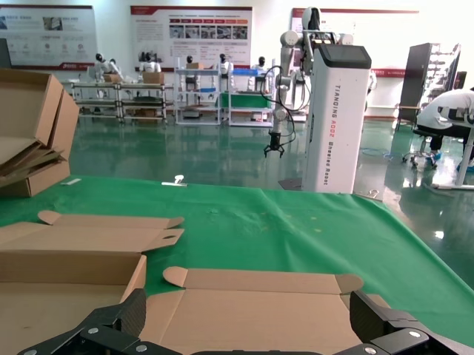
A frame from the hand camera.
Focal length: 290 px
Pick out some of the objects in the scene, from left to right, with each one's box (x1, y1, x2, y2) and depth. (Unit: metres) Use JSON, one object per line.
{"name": "green tablecloth", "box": [0, 178, 474, 346], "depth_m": 0.614}
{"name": "brown cardboard box", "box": [0, 212, 184, 355], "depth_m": 0.433}
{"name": "wall poster board", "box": [0, 4, 97, 70], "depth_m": 5.830}
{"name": "brown cardboard box", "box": [0, 70, 79, 197], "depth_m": 0.679}
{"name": "brown cardboard box", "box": [103, 74, 121, 83], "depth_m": 5.785}
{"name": "wall poster board", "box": [130, 6, 253, 71], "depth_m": 5.868}
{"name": "brown cardboard box", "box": [140, 267, 363, 354], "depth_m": 0.389}
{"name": "brown cardboard box", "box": [142, 72, 164, 84], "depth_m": 5.764}
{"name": "brown cardboard box", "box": [143, 109, 156, 118], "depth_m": 6.068}
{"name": "metal shelf rack", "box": [173, 58, 223, 126], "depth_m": 5.879}
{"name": "brown cardboard box", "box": [186, 63, 204, 70], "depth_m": 5.834}
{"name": "green tablecloth", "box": [221, 92, 271, 108], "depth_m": 5.451}
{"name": "white wheeled robot", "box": [264, 7, 372, 193], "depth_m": 1.476}
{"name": "wall poster board", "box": [291, 8, 422, 78], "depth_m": 5.318}

